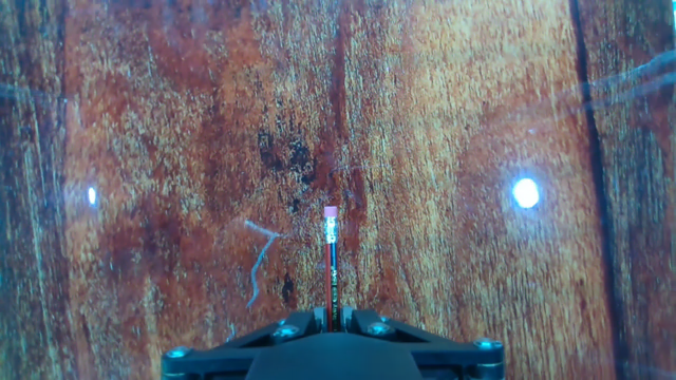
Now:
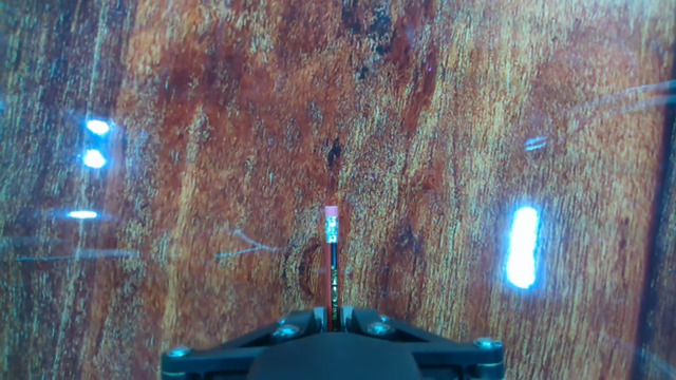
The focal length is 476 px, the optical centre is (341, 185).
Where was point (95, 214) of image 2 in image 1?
out of view
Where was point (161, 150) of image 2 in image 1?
[122, 330]
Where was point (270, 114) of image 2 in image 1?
[217, 268]
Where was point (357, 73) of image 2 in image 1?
[289, 207]
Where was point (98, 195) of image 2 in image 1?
out of view
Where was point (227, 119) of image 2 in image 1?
[177, 284]
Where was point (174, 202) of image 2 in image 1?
[148, 375]
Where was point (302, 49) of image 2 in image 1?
[231, 198]
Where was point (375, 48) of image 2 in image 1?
[300, 179]
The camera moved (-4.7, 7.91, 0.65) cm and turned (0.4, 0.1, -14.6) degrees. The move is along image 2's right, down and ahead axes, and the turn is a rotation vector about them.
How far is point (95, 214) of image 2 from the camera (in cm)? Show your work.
In image 1: out of view, so can't triangulate
Depth by eye ≈ 30.2 cm
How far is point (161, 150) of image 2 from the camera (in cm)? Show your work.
In image 1: (122, 330)
Lens distortion: small
Without the rotation = (122, 330) rotated by (-0.4, -0.1, 14.6) degrees = (91, 274)
Parallax in y = 274 − 150 = 124 px
Pixels from centre = 274 − 185 = 89 px
Depth = (focal length × move down − pixels from centre × move ahead) / parallax = (476 × 7.91 − 89 × 0.65) / 124 = (3765.16 − 57.85) / 124 = 3707.31 / 124 = 29.9 cm
